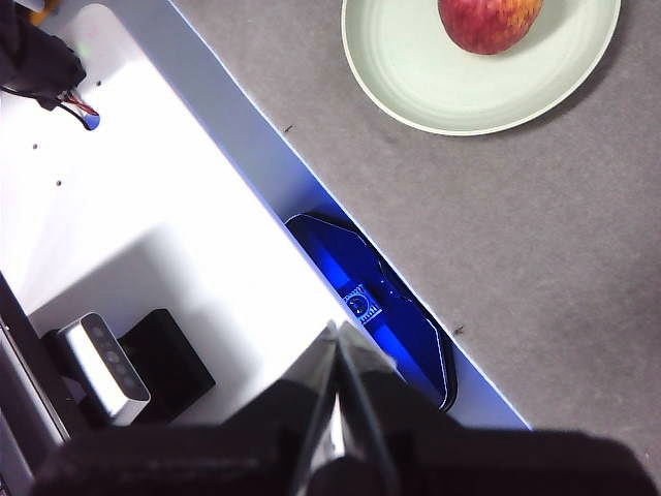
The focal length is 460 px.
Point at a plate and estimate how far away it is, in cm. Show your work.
Location: (455, 88)
Opposite edges: (351, 67), (593, 67)
Apparent size = 593 − 351 = 242 px
Physical size ≈ 17.9 cm
Depth = focal length × physical size / apparent size = 460 × 17.9 / 242 = 34.0 cm
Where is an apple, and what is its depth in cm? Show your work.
Location: (489, 21)
Opposite edges: (444, 27), (530, 27)
Apparent size = 530 − 444 = 86 px
Physical size ≈ 5.9 cm
Depth = focal length × physical size / apparent size = 460 × 5.9 / 86 = 31.6 cm
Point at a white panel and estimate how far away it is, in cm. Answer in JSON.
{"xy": [154, 206], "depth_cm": 41.9}
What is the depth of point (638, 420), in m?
0.32
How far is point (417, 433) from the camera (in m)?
0.06
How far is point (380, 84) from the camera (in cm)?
38.8
